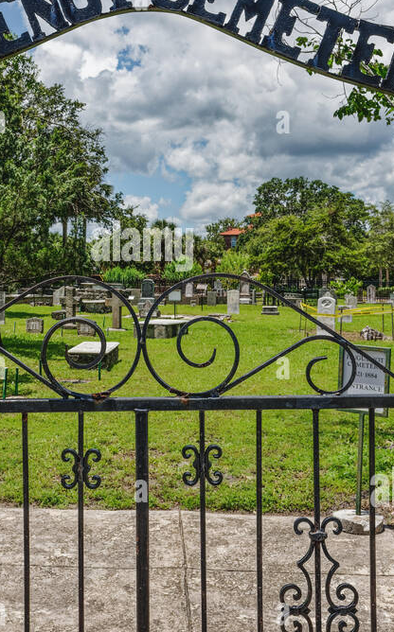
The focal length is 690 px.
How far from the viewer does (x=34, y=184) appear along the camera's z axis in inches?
589

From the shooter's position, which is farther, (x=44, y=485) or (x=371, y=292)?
(x=371, y=292)

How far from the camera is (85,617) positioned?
4.41 meters

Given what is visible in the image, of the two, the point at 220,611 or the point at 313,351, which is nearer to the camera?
the point at 220,611

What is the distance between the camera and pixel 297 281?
42863mm

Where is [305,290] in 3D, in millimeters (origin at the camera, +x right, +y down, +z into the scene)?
(5958, -1428, 38640)

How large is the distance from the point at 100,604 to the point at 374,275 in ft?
159

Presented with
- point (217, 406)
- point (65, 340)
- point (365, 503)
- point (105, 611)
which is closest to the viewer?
point (217, 406)

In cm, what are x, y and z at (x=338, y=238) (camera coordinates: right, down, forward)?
(841, -466, 4170)

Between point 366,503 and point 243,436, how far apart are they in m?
3.32

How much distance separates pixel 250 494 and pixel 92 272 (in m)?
13.0

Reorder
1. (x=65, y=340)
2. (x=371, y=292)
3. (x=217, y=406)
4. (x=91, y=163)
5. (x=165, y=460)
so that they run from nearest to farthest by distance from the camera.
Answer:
(x=217, y=406) < (x=165, y=460) < (x=65, y=340) < (x=91, y=163) < (x=371, y=292)

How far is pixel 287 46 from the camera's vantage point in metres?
2.44

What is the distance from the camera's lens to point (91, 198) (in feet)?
116

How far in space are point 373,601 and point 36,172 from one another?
1431 cm

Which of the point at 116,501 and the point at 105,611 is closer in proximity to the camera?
the point at 105,611

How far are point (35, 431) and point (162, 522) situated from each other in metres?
3.99

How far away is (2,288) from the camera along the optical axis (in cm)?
1517

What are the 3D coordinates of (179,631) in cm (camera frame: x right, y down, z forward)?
(-11, 191, 424)

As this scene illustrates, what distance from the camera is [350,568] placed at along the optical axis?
16.7 ft

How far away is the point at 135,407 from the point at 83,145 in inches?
1409

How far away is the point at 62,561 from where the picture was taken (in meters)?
5.19

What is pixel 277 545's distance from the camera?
5647 millimetres
